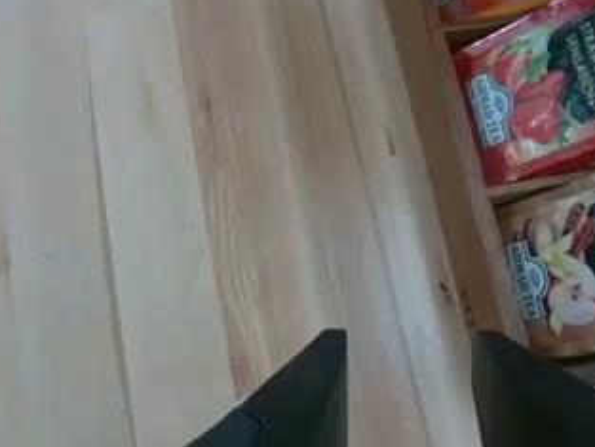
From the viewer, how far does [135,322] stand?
0.28 metres

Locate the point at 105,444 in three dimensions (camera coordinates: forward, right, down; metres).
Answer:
(0.261, -0.080, 0.092)

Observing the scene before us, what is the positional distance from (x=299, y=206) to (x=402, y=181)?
0.168ft

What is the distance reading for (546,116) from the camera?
0.25 m

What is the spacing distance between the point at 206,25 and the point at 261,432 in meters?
0.28

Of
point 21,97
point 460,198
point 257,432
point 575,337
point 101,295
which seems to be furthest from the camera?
point 21,97

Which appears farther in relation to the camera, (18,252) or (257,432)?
(18,252)

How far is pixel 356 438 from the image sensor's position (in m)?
0.26

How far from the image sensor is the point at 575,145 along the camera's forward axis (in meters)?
0.24

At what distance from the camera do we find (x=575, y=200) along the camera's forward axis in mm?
233

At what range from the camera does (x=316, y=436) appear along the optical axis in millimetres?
68

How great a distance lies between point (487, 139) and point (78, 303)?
0.19 meters

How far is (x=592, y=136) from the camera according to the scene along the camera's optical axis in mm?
235

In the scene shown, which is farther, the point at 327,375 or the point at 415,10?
the point at 415,10

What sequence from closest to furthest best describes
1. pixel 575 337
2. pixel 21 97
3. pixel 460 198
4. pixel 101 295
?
pixel 575 337 → pixel 460 198 → pixel 101 295 → pixel 21 97

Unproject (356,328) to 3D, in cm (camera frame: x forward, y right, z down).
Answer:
(27.7, 2.7, 4.7)

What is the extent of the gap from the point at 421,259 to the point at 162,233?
12.0 centimetres

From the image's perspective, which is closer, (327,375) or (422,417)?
(327,375)

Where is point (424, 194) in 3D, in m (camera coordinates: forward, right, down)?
(0.295, 0.062, -0.014)

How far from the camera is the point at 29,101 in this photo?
12.06 inches

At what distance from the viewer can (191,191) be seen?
0.29 m

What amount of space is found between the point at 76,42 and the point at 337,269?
0.558 feet

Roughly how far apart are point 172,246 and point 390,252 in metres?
0.10
